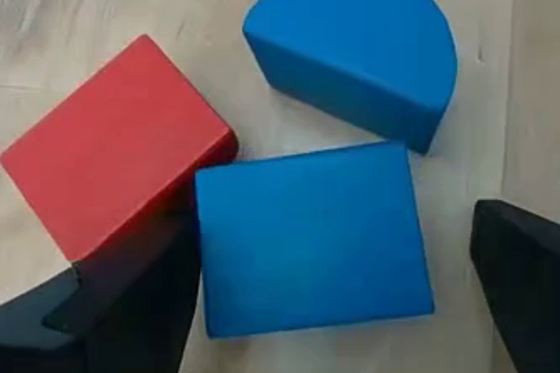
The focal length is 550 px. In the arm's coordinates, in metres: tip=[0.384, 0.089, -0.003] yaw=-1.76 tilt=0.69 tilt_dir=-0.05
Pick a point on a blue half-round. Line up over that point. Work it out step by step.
Blue half-round: at (359, 51)
Going straight down, the gripper lands at: (337, 232)
Gap right in the image: about 0.005 m
Gap up in the image: about 0.025 m
Image right, in the arm's axes = (cos(yaw), sin(yaw)) = (cos(-1.76), sin(-1.76)) = (-0.188, -0.982)
Image up, in the arm's axes = (-sin(yaw), cos(yaw)) = (0.982, -0.188)
Move = gap right * image right + gap up * image up = 0.005 * (-0.188, -0.982) + 0.025 * (0.982, -0.188) = (0.024, -0.010) m
Target = tip + move = (0.384, 0.089) + (0.024, -0.010) = (0.408, 0.079) m
Length of the move = sqrt(0.024^2 + (-0.010)^2) = 0.026 m
Already lined up (within 0.02 m)? 0.026 >= 0.02, so no
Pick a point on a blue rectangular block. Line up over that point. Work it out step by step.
Blue rectangular block: at (311, 239)
Going straight down, the gripper lands at: (337, 232)
Gap right in the image: about -0.003 m
Gap up in the image: about -0.005 m
Image right, in the arm's axes = (cos(yaw), sin(yaw)) = (cos(-1.76), sin(-1.76)) = (-0.188, -0.982)
Image up, in the arm's axes = (-sin(yaw), cos(yaw)) = (0.982, -0.188)
Move = gap right * image right + gap up * image up = -0.003 * (-0.188, -0.982) + (-0.005) * (0.982, -0.188) = (-0.004, 0.004) m
Target = tip + move = (0.384, 0.089) + (-0.004, 0.004) = (0.380, 0.093) m
Length of the move = sqrt((-0.004)^2 + 0.004^2) = 0.006 m
Already lined up (within 0.02 m)? 0.006 < 0.02, so yes
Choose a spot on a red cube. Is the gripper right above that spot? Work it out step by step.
Red cube: at (118, 147)
Going straight down, the gripper lands at: (337, 232)
Gap right in the image: about -0.038 m
Gap up in the image: about 0.013 m
Image right, in the arm's axes = (cos(yaw), sin(yaw)) = (cos(-1.76), sin(-1.76)) = (-0.188, -0.982)
Image up, in the arm's axes = (-sin(yaw), cos(yaw)) = (0.982, -0.188)
Move = gap right * image right + gap up * image up = -0.038 * (-0.188, -0.982) + 0.013 * (0.982, -0.188) = (0.020, 0.035) m
Target = tip + move = (0.384, 0.089) + (0.020, 0.035) = (0.404, 0.124) m
Length of the move = sqrt(0.020^2 + 0.035^2) = 0.040 m
Lined up (within 0.02 m)? 0.040 >= 0.02, so no
